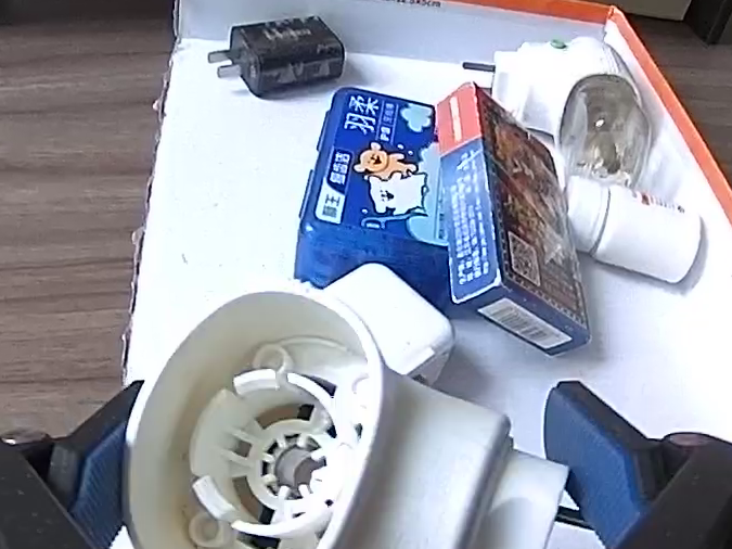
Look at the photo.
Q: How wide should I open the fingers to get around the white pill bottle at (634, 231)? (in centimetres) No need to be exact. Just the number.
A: 3
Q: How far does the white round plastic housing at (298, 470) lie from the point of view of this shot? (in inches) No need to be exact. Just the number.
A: 5
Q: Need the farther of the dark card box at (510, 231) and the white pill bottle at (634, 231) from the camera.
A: white pill bottle
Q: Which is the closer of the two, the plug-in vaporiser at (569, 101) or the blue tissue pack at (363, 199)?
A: blue tissue pack
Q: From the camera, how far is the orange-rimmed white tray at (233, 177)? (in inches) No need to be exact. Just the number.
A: 13
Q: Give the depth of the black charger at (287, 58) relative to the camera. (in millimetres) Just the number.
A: 369
